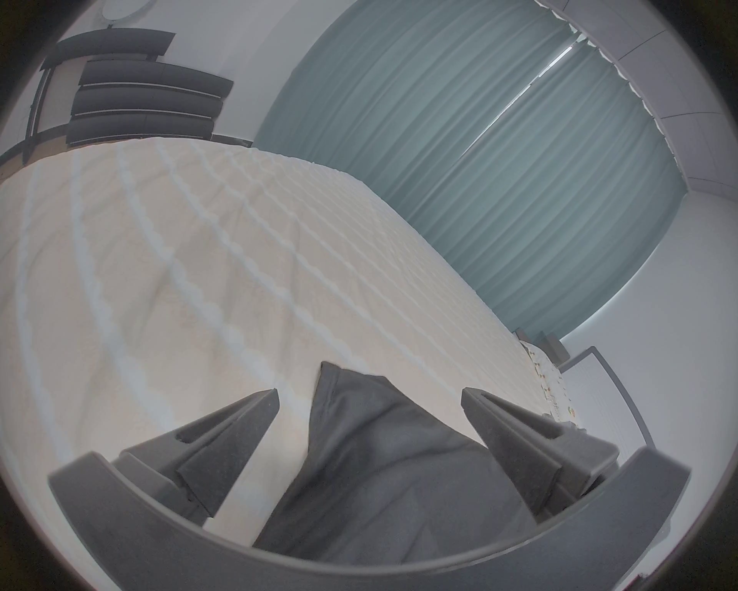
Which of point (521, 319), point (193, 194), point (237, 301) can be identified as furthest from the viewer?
point (521, 319)

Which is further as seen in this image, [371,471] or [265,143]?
[265,143]

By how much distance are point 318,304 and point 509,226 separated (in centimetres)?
153.4

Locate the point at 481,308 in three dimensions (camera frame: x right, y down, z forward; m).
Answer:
(0.554, 0.061, 0.898)

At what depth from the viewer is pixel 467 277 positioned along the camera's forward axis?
1468mm

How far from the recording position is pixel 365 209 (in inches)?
26.64

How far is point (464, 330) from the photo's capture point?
525 mm

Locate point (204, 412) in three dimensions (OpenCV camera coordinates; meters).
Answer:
(-0.109, 0.077, 0.098)

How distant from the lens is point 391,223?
783 millimetres

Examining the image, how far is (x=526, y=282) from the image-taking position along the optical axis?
1.315 m

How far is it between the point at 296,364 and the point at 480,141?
1639mm

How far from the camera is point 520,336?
4.529 ft

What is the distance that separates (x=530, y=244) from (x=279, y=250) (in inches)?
64.84

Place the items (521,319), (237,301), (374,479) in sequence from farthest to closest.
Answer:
(521,319), (237,301), (374,479)

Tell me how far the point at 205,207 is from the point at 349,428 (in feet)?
1.010

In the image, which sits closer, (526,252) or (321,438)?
(321,438)

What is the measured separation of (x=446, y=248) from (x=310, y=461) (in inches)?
60.52

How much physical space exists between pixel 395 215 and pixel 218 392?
3.326 ft

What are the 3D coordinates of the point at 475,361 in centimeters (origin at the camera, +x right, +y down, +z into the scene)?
(25.9, 15.8, 43.5)

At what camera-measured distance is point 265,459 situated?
0.104 m

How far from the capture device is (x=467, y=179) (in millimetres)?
1182

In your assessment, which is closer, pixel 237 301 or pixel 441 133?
pixel 237 301

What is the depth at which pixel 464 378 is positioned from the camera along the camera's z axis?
0.351 m
